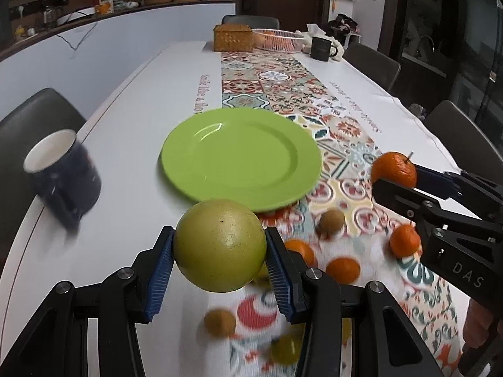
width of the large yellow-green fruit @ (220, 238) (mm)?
43 mm
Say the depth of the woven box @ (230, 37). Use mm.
751 mm
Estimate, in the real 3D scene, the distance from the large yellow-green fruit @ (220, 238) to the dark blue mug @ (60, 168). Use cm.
20.1 cm
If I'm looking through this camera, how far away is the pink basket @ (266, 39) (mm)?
789 mm
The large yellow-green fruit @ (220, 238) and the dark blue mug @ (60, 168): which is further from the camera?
the dark blue mug
